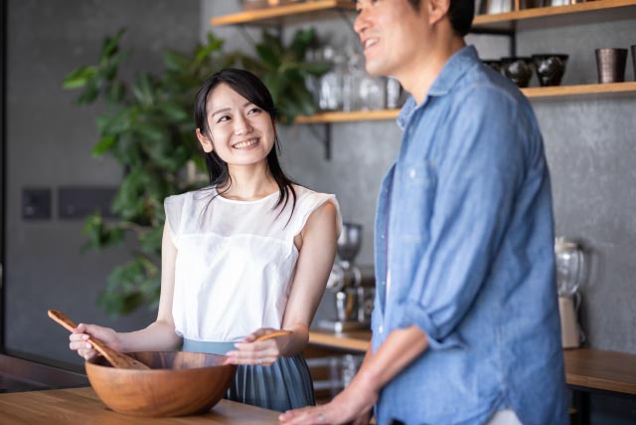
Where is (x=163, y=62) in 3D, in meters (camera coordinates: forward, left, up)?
(5.35, 0.80, 0.78)

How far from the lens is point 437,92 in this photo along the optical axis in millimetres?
1719

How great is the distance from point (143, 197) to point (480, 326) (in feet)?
11.0

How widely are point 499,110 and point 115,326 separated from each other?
12.9ft

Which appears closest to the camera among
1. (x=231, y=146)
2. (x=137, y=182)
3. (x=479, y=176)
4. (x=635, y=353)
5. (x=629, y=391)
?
(x=479, y=176)

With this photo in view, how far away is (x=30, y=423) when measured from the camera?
6.19ft

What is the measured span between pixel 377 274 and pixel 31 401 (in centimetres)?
76

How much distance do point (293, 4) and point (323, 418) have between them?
9.66 ft

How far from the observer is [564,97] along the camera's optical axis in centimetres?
356

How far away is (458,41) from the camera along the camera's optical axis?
5.94 ft

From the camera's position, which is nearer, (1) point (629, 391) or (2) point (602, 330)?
(1) point (629, 391)

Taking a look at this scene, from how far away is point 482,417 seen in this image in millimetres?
1667

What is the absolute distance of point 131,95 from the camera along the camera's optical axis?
17.3ft

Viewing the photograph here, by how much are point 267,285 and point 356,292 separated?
182 cm

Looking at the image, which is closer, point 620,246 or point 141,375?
point 141,375

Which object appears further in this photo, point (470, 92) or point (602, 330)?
point (602, 330)

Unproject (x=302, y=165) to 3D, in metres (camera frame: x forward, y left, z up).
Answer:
(4.80, 0.07, 0.22)

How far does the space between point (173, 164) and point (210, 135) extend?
2237 mm

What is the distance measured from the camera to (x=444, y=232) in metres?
1.63

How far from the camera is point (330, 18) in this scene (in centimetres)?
457

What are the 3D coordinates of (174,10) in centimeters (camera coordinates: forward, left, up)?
(537, 75, 105)

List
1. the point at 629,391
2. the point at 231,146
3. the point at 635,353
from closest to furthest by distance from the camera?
the point at 231,146 → the point at 629,391 → the point at 635,353

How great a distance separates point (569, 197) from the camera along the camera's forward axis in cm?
370
